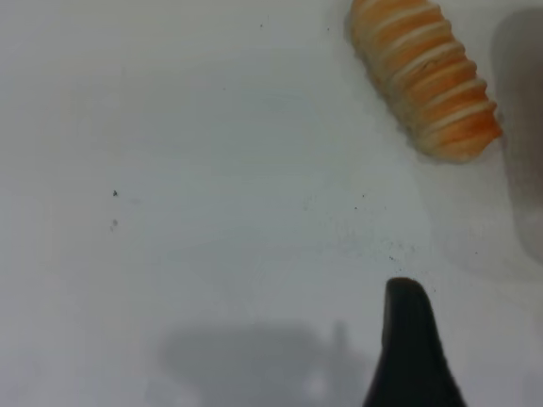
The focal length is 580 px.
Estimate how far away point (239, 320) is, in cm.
38.2
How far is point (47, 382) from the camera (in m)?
0.364
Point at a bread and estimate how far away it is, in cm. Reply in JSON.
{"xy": [419, 68], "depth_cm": 39.2}
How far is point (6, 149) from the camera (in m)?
0.399
